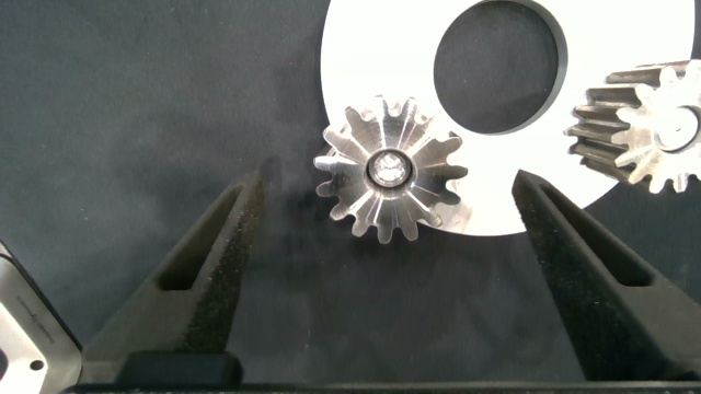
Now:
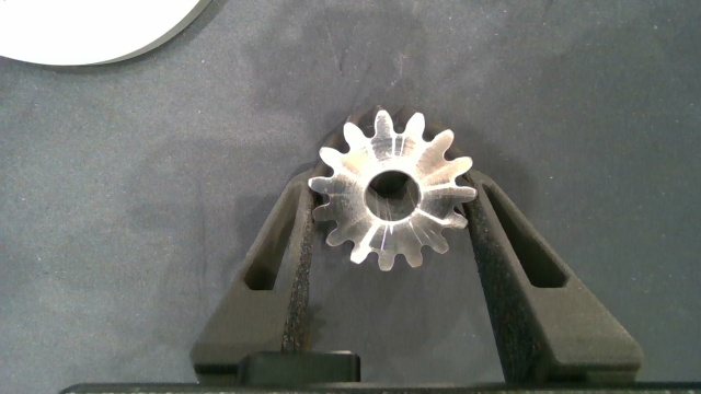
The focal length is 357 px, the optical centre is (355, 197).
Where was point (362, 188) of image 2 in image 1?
moved
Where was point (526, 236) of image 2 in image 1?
on the gripper
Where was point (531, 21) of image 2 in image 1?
out of view
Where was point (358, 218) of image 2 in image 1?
moved
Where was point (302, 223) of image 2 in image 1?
on the gripper
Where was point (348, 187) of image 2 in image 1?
moved
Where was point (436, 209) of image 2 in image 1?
moved
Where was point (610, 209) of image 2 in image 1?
out of view
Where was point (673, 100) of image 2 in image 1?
out of view
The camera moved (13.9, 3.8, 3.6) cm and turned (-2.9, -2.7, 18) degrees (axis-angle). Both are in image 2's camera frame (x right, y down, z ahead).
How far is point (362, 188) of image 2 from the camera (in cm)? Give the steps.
In image 1: it moved, so can't triangulate
Depth by eye ≈ 10.4 cm
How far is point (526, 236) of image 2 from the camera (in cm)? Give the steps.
In image 1: it moves with the camera, so can't triangulate
Depth by eye ≈ 8.9 cm
